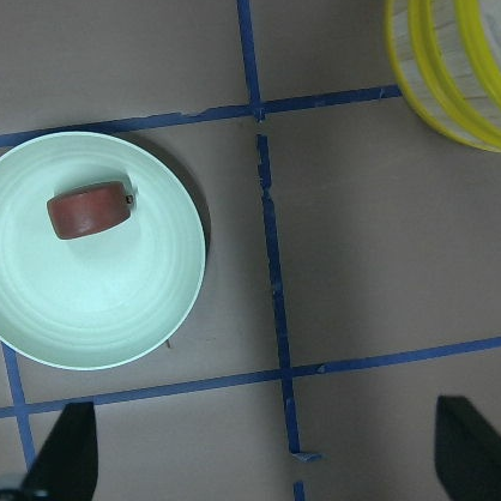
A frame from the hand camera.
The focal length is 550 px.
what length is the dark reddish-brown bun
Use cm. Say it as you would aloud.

six centimetres

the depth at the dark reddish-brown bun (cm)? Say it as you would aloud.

forty-three centimetres

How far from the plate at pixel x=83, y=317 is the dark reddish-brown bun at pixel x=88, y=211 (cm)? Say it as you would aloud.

eleven centimetres

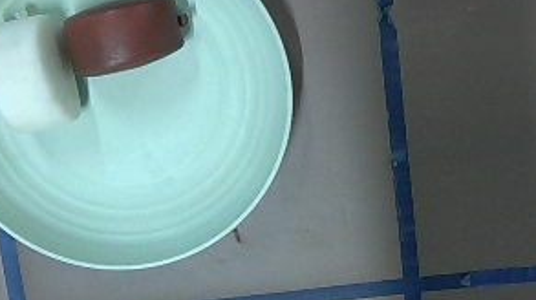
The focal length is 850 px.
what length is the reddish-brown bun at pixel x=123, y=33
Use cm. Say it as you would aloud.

seven centimetres

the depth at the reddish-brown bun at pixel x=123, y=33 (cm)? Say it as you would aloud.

forty-five centimetres

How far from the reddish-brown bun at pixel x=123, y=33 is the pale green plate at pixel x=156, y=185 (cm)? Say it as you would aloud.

eleven centimetres

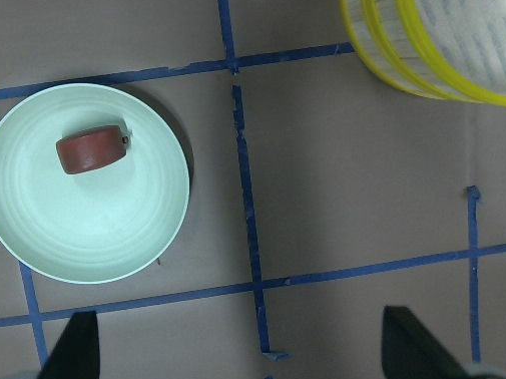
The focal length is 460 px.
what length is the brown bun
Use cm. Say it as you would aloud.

seven centimetres

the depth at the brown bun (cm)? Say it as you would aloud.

forty-two centimetres

